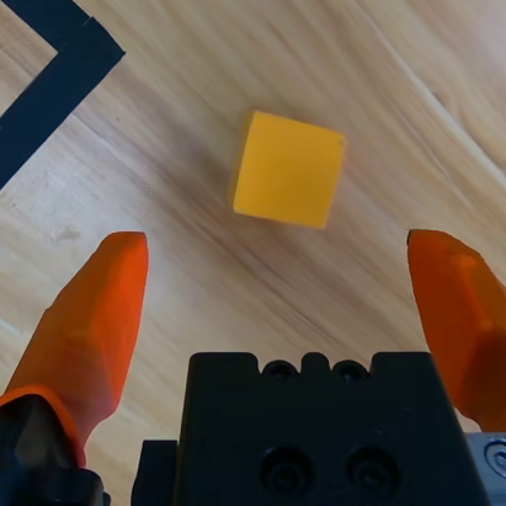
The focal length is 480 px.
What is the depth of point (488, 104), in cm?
23.4
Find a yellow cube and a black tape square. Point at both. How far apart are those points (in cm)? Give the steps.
Yellow cube: at (291, 170), depth ≈ 18.6 cm
Black tape square: at (27, 118), depth ≈ 20.6 cm
Offset in the image plane ≈ 11.4 cm
Depth offset = 20.6 - 18.6 = 2.0 cm
Total distance = sqrt(offset in the image plane^2 + depth offset^2) = sqrt(11.4^2 + 2.0^2) = 11.6 cm
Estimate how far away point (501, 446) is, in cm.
7.7
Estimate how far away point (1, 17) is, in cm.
19.6
